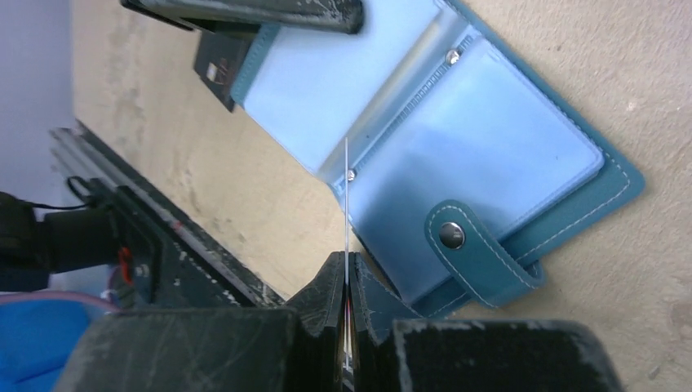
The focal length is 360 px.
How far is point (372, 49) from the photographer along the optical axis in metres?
0.144

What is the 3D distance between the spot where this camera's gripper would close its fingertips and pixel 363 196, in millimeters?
34

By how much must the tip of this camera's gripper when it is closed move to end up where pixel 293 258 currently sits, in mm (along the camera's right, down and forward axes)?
(-35, 10, 73)

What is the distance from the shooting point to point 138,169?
0.370 m

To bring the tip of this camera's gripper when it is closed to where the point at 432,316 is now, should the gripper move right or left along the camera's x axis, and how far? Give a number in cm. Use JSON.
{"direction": "right", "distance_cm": 3.5}

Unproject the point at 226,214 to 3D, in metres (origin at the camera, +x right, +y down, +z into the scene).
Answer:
(-0.095, 0.010, 0.267)

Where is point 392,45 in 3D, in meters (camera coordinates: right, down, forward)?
(0.016, -0.061, 0.139)

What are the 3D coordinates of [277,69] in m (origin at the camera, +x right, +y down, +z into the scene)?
(-0.037, -0.064, 0.172)

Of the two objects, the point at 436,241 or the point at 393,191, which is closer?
the point at 436,241

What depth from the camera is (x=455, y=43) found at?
131 mm

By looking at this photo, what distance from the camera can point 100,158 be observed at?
0.453m

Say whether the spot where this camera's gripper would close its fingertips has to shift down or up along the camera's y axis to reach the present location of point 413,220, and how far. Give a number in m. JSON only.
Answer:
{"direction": "up", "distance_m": 0.018}

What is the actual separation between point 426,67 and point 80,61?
0.519 metres

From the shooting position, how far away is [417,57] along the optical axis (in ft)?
0.449

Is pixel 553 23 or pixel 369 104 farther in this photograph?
pixel 369 104

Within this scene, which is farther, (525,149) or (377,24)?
(377,24)

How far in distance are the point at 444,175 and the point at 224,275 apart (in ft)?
0.680

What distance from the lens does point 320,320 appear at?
0.251 ft

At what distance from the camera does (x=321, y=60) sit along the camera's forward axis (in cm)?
15.8

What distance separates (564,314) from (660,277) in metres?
0.031

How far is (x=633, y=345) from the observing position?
0.376 ft

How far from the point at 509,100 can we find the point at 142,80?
0.346 m

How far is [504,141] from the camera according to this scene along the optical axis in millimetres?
123

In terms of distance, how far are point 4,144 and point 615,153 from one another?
2.370 feet

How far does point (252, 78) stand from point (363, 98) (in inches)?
2.64
